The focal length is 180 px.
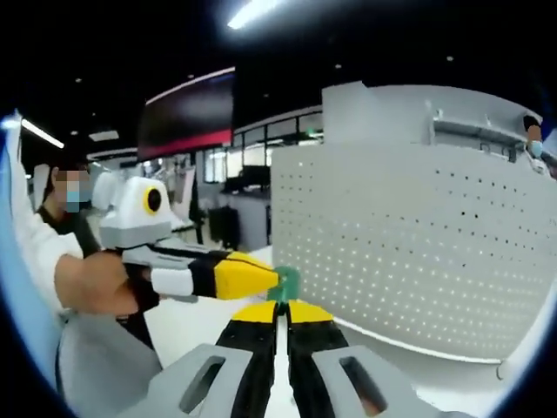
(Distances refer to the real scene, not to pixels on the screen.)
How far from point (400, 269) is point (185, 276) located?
1.004ft

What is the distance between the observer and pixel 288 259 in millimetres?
434

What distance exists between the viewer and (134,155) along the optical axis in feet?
12.284

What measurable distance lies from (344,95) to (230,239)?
2939 mm

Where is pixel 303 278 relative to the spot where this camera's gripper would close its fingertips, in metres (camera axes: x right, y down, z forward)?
(0.039, 0.091, 0.285)

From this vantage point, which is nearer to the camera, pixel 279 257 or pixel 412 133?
pixel 279 257

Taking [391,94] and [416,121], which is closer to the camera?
[416,121]

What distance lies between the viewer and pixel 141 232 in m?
0.129

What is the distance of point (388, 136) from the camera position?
2174 mm

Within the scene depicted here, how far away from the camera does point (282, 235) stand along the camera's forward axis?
0.436 metres

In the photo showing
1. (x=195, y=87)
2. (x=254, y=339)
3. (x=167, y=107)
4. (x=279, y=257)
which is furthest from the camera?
(x=167, y=107)

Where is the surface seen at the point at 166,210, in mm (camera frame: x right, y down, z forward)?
(-121, -5, 168)

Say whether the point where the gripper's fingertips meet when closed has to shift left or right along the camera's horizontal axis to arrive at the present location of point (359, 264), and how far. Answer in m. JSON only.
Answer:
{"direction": "right", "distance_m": 0.131}

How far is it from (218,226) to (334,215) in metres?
2.560

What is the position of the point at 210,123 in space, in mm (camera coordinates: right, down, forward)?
(-275, -356, 610)

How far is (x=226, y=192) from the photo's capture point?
2907 mm

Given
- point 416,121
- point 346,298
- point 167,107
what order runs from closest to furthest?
point 346,298
point 167,107
point 416,121

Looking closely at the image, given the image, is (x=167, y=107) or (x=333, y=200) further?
(x=167, y=107)

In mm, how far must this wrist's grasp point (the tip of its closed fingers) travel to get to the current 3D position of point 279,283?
15

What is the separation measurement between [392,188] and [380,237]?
8.3 centimetres

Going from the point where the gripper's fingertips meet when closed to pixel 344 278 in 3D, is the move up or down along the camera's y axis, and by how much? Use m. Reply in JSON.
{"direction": "down", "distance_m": 0.069}

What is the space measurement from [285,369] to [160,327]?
0.286m

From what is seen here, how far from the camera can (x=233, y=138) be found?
61.2cm

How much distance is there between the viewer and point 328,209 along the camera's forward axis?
0.338 meters

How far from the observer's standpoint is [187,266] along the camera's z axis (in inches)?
4.63

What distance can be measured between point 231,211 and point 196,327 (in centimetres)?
243.7

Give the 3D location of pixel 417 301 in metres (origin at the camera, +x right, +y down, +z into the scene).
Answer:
(0.237, 0.151, 0.231)
